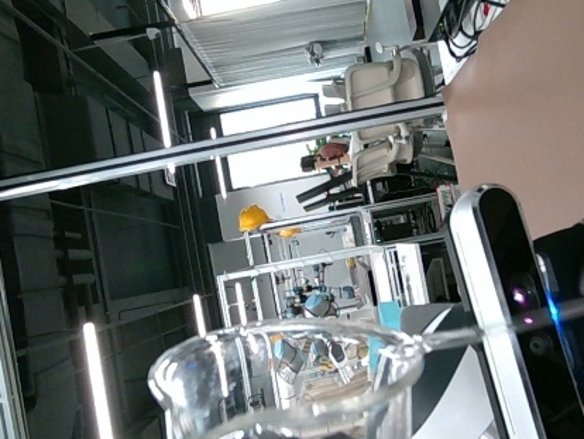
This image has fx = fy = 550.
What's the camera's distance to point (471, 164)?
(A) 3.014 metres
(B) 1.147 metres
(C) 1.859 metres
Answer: (B)
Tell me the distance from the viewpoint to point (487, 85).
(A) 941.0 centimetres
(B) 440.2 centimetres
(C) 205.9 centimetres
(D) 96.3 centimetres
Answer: (D)
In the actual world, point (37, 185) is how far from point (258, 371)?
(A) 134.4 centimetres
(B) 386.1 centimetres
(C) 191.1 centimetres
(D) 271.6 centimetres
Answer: (A)
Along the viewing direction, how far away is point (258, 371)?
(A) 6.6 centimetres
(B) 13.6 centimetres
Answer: (B)
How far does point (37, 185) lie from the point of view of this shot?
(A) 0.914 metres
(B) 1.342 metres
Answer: (B)
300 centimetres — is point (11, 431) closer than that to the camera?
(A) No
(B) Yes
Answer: (B)
